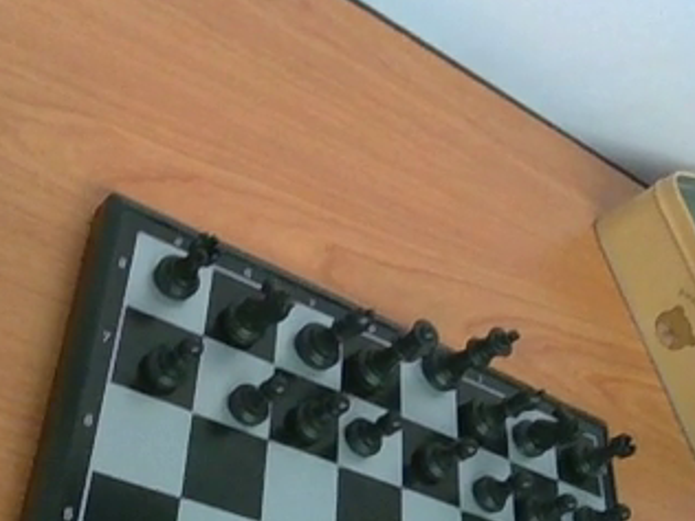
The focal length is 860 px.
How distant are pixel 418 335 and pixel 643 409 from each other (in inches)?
9.39

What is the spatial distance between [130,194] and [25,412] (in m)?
0.108

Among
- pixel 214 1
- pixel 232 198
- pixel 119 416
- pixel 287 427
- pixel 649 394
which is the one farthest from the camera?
pixel 649 394

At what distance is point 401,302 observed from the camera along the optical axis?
0.419 metres

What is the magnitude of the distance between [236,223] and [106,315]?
0.098m

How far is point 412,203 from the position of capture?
0.465 m

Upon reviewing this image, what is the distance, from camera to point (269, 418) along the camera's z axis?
1.027 feet

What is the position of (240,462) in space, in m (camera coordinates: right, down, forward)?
(-0.037, 0.071, 0.296)

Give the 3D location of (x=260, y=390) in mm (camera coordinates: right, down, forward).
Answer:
(-30, 45, 295)

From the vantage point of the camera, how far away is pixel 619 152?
0.672 metres

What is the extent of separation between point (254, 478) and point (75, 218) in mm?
119

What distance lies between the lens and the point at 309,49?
0.474 metres

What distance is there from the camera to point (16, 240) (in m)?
0.299

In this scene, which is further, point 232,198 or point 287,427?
point 232,198

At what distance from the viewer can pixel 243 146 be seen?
0.402 metres

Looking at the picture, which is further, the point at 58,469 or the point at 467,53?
the point at 467,53

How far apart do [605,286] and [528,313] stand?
0.092 metres

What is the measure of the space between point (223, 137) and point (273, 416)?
14.3cm

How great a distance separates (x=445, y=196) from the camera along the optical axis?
0.488 m

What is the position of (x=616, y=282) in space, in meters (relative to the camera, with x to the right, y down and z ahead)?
(0.169, 0.015, 0.564)

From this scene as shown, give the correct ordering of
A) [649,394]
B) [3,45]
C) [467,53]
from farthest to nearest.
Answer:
[467,53] > [649,394] > [3,45]

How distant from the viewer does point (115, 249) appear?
1.004ft

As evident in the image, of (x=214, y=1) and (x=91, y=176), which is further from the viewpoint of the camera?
(x=214, y=1)
